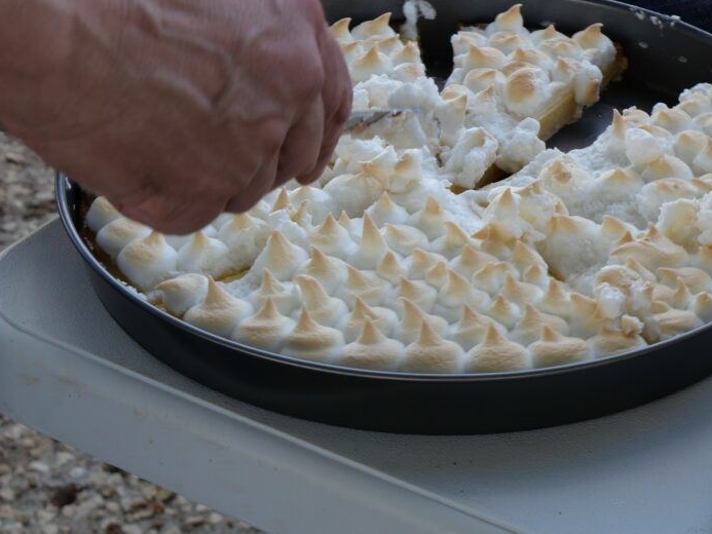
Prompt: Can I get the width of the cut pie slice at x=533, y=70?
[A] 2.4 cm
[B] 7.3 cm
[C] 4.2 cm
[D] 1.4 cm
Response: B

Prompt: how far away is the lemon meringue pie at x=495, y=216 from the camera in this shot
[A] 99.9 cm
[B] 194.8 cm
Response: A

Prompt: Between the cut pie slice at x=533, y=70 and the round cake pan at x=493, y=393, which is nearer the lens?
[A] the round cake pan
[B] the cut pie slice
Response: A

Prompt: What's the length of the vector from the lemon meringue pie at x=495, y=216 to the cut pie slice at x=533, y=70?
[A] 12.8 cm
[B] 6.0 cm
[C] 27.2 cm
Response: A

